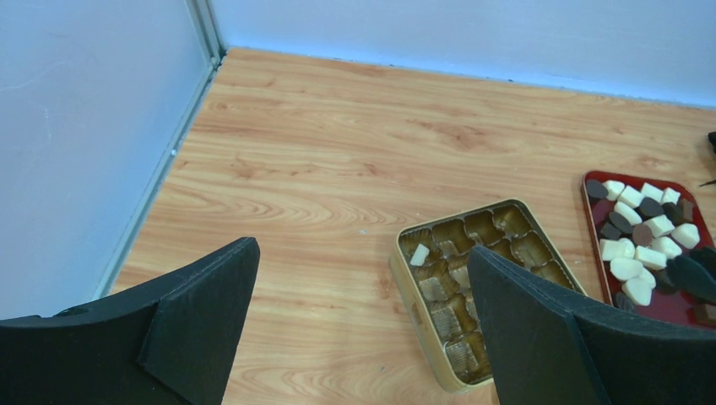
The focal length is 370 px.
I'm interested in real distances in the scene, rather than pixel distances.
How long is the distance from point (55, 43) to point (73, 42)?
24 millimetres

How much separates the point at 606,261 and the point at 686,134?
1.152ft

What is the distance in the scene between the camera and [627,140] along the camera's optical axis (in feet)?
2.01

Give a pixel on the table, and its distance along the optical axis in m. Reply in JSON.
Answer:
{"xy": [338, 152], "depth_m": 0.558}

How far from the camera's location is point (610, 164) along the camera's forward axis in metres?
0.58

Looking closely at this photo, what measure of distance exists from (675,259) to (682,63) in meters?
0.39

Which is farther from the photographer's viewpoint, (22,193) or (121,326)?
(22,193)

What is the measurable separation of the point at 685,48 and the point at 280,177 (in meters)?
0.71

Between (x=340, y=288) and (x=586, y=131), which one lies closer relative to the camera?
(x=340, y=288)

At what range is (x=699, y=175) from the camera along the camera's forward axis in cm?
58.1

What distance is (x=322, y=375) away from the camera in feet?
1.29

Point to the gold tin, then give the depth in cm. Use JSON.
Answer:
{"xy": [435, 288], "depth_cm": 43.5}

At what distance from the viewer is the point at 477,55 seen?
65.7cm

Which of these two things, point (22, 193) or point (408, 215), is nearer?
point (22, 193)

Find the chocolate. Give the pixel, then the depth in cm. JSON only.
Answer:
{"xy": [642, 232], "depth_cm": 49.3}

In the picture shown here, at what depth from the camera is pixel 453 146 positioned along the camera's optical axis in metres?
0.58

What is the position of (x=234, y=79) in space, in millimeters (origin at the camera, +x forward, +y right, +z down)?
(630, -226, -220)

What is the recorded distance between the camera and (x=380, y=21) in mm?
625

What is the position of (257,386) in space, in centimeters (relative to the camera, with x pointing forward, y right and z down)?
(38.4, -11.3, 19.1)

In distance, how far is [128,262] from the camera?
0.45 meters
